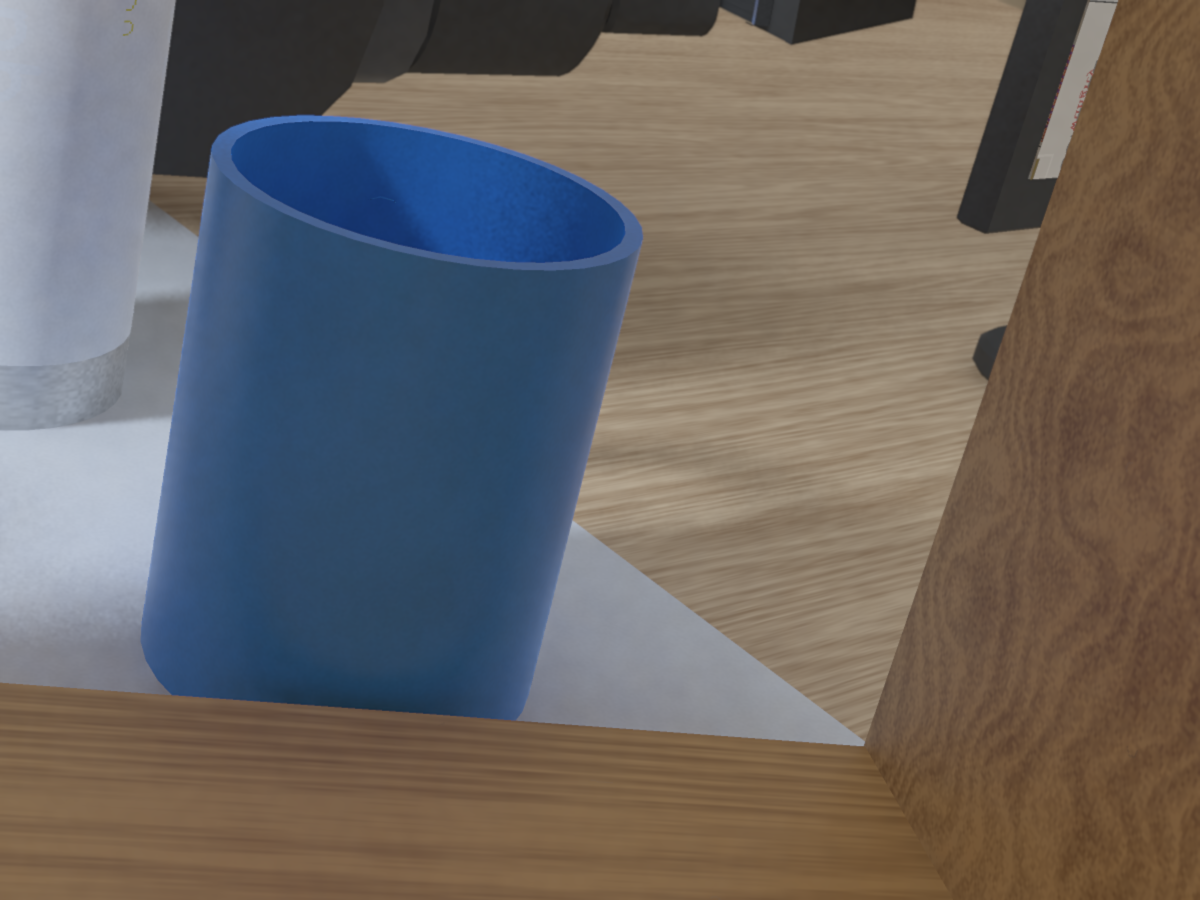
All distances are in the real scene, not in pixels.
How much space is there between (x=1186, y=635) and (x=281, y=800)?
0.130 m

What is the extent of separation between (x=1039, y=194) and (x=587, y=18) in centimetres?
17.5

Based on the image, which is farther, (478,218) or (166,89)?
(166,89)

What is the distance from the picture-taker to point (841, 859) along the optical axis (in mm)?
289

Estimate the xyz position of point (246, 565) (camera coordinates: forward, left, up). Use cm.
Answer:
(29.6, 5.7, -1.9)

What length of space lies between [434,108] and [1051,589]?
0.483 m

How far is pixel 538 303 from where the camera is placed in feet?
0.919

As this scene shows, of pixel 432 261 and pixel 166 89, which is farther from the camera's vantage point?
pixel 166 89

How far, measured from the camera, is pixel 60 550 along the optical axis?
34.9 cm

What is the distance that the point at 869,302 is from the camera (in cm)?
61.0

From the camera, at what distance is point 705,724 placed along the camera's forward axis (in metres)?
0.345

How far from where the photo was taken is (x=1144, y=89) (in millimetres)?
261

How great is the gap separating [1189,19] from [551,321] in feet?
0.333

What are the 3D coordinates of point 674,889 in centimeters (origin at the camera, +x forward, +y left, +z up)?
(27.3, -1.1, -6.5)

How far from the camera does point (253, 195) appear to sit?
278 millimetres

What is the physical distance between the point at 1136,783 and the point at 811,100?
0.675 m

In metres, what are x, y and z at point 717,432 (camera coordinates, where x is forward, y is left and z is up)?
(0.478, -0.030, 0.005)

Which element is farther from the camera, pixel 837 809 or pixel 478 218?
pixel 478 218

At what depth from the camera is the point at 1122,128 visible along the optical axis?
0.869ft

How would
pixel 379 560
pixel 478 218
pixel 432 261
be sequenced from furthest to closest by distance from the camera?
pixel 478 218, pixel 379 560, pixel 432 261

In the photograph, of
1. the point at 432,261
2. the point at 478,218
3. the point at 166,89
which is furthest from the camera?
the point at 166,89

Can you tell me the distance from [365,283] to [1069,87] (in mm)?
168

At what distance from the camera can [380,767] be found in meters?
0.283
